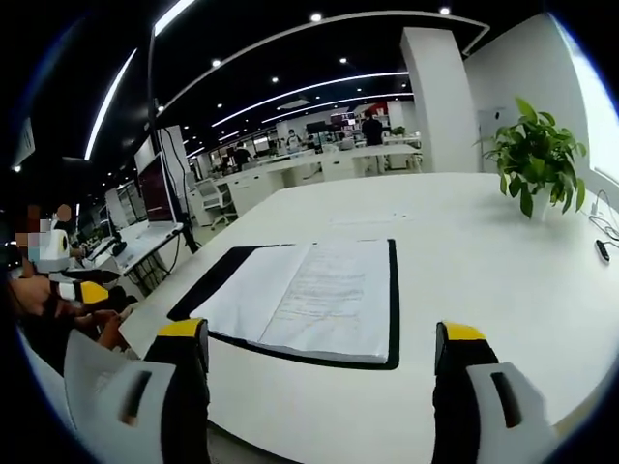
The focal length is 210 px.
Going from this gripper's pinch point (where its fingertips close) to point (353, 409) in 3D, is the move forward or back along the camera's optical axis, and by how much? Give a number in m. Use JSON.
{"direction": "forward", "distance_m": 0.040}

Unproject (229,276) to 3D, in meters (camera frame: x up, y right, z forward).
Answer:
(-0.100, -0.221, 0.472)

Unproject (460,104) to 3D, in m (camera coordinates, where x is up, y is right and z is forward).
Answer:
(1.749, 1.888, 1.762)

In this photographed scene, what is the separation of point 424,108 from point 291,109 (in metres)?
4.487

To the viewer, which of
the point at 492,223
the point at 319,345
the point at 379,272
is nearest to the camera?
the point at 319,345

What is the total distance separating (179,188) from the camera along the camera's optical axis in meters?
3.774

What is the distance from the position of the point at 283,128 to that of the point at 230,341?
6.186 meters

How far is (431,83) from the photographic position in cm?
175.1

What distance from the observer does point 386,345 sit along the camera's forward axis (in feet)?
0.729

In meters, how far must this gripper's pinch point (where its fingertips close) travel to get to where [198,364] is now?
0.083

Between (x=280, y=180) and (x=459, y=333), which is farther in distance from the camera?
(x=280, y=180)

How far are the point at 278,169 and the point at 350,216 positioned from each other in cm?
229.8

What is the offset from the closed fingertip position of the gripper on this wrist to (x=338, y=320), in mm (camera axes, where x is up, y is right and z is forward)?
(-60, 27, 155)

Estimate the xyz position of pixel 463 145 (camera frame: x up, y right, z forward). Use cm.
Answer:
(124.2, 197.3, 203.3)

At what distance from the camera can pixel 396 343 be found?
0.232m

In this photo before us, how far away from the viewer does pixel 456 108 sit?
181.1 cm

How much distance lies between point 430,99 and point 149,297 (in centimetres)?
312.4

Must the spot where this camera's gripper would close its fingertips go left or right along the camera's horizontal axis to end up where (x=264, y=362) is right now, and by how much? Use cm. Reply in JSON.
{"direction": "left", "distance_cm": 8.1}

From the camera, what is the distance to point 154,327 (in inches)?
12.99

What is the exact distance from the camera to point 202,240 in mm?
2841

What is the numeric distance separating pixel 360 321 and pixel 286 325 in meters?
0.112

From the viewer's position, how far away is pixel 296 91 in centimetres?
428.3

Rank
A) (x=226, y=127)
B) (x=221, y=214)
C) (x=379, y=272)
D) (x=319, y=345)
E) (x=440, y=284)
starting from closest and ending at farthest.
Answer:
(x=319, y=345), (x=440, y=284), (x=379, y=272), (x=221, y=214), (x=226, y=127)

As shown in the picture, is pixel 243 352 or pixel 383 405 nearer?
pixel 383 405

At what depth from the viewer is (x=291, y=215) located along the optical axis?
779mm

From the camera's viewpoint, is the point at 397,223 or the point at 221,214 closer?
the point at 397,223

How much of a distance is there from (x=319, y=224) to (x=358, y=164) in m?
2.357
